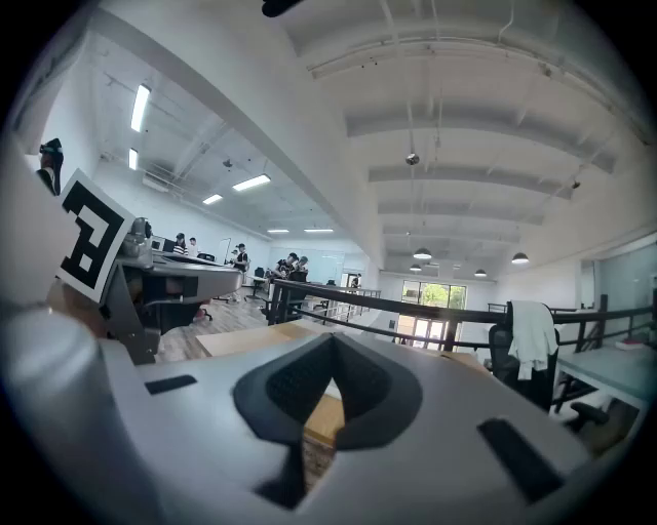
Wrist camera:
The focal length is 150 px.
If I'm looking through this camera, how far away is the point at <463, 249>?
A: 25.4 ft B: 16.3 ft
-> B
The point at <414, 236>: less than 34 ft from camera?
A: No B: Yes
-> B
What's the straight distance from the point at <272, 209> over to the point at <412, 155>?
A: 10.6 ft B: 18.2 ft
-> B
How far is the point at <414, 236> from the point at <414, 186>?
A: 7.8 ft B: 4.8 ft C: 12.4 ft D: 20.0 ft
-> A
